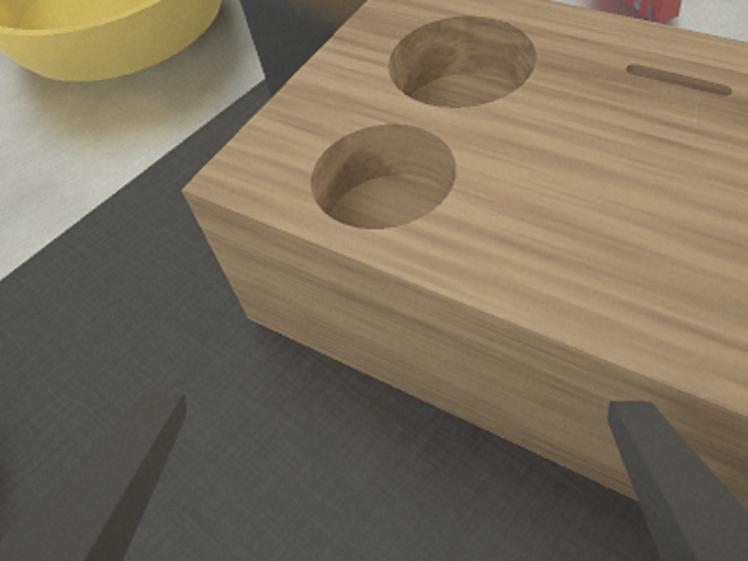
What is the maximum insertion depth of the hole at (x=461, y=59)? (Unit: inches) 0.9 inches.
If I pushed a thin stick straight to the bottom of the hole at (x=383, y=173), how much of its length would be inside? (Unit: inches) 0.8 inches.
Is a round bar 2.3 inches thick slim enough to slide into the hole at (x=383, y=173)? No.
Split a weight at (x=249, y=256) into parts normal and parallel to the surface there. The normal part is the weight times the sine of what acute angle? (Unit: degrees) 0 deg.
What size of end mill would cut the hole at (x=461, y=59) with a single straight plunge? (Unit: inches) 1.7 inches.
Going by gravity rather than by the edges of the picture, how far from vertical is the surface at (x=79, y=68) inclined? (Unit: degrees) 23 deg.
